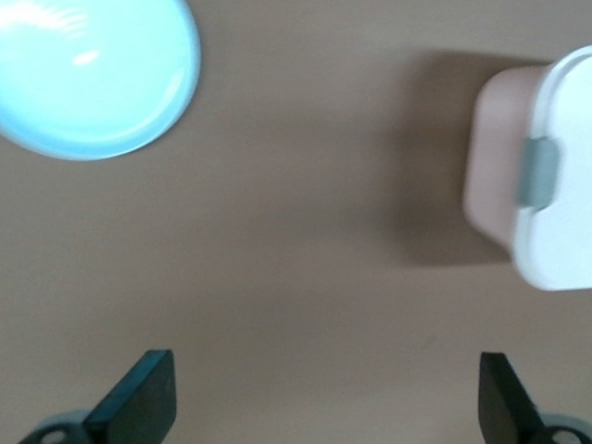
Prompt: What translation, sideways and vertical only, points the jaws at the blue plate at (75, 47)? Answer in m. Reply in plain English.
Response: Aiming the tool tip at the blue plate without moving forward requires 0.236 meters left and 0.157 meters up.

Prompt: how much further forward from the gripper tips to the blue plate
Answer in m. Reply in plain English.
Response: The along-axis distance from the fingertips to the blue plate works out to 0.296 meters.

